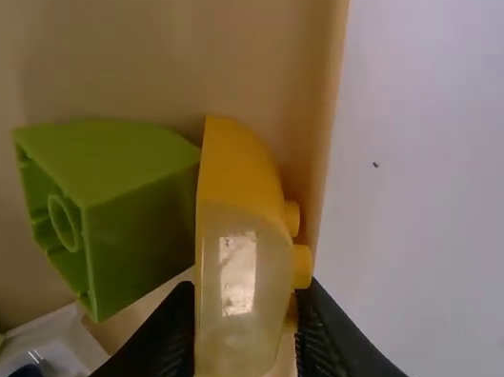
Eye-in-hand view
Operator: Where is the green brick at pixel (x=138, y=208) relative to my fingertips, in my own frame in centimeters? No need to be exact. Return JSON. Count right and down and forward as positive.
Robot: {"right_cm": -2, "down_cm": -3, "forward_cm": -1}
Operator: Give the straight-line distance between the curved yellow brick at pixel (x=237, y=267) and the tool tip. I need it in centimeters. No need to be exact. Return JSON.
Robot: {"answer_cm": 3}
